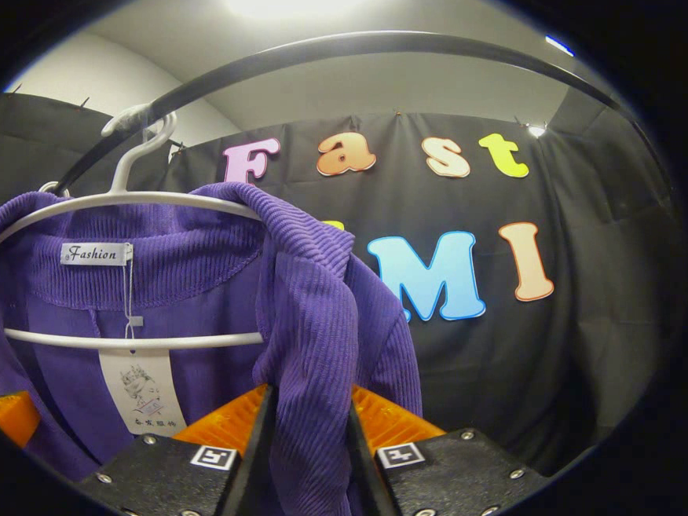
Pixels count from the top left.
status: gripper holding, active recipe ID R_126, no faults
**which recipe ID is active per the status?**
The active recipe ID is R_126.

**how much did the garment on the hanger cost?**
can't tell from the photo

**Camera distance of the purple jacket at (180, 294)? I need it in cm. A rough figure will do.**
About 13 centimeters from the camera.

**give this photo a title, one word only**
Garment

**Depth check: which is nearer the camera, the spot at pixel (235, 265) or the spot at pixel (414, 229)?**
The spot at pixel (235, 265) is closer.

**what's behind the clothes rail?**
black curtain with colorful cutout letters

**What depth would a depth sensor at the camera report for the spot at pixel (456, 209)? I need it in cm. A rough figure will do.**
Looks like 80 centimeters.

